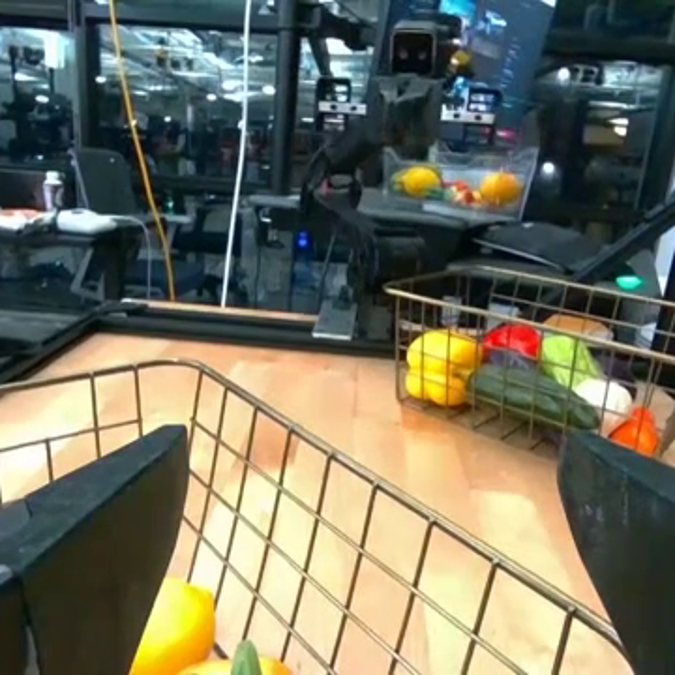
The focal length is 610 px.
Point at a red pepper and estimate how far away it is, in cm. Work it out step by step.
Position in the image: (516, 338)
Endpoints: (487, 335), (538, 343)
Apparent size = √((538 - 487)² + (343 - 335)²) = 52 px
True size ≈ 5.3 cm
Distance = focal length · true size / apparent size = 610 · 5.3 / 52 = 62.2 cm
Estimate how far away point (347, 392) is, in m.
0.68
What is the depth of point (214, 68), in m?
3.23
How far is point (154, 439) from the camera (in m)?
0.10
